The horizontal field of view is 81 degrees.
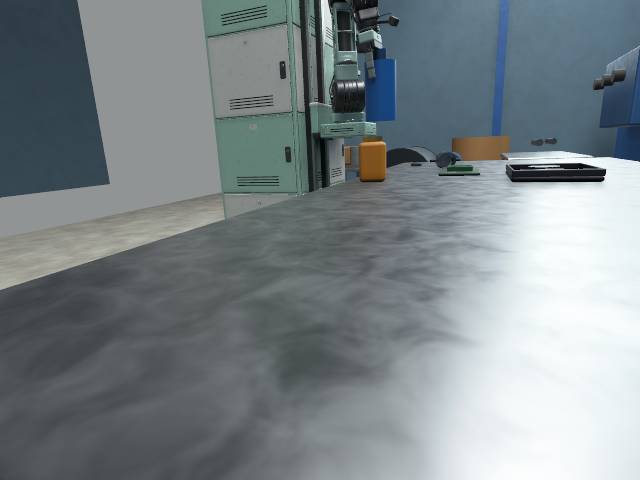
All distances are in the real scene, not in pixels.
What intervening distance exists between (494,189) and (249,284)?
78.8 cm

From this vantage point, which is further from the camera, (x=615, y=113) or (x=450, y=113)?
(x=450, y=113)

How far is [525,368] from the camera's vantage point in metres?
0.209

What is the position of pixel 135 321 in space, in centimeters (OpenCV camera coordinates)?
(-14.2, 6.3, 29.1)

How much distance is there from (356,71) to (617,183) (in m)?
0.936

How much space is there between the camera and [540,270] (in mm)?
360

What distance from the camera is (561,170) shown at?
1.013 meters

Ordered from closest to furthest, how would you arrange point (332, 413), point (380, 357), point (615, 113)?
1. point (332, 413)
2. point (380, 357)
3. point (615, 113)

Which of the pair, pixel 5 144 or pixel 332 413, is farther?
pixel 5 144

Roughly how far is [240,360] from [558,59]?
29.623 ft

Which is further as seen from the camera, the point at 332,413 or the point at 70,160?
the point at 70,160

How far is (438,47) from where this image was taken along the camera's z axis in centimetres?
789.1

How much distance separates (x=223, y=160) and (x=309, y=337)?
4.672 feet

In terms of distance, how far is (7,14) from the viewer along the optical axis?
10.308 m

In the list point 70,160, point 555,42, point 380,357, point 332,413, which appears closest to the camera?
point 332,413

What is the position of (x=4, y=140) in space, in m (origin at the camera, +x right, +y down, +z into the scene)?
(-8.686, -2.739, 10.394)

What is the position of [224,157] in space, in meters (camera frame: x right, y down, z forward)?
(-0.394, -0.341, 1.559)

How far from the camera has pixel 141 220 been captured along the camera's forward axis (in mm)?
5745

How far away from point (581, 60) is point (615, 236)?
28.404 feet

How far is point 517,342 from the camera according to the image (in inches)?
9.29

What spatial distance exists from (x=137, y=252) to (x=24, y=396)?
0.309m

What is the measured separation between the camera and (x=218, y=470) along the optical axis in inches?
5.98

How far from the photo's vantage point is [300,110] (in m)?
1.426
